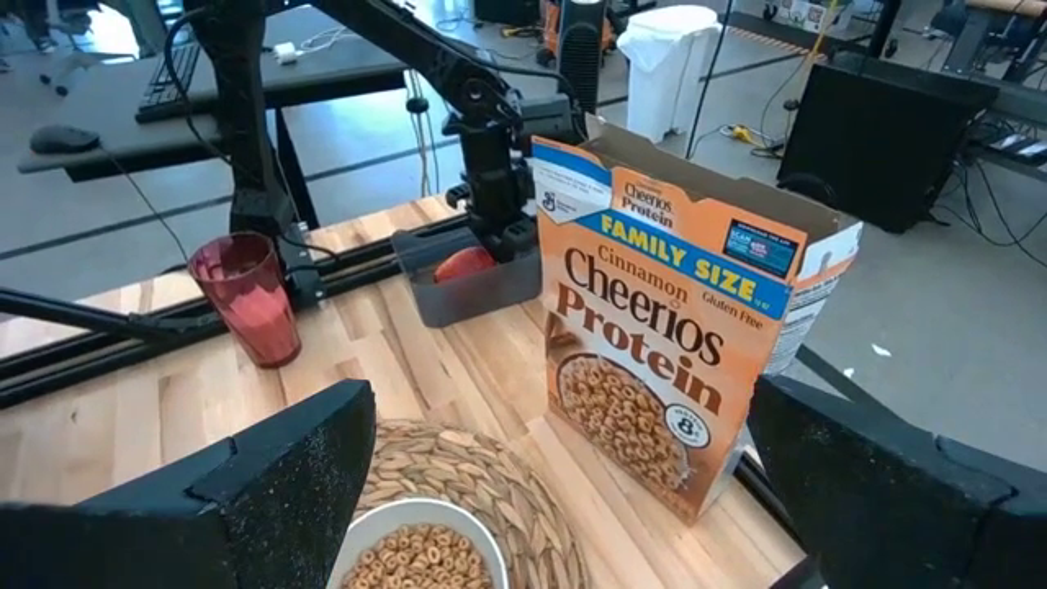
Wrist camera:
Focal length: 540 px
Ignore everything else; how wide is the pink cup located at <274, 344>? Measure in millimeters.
80

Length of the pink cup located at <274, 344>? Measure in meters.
0.167

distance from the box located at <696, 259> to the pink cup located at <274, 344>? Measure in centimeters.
52.5

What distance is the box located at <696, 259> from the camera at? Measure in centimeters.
34.4

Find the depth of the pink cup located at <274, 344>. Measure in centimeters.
65.4

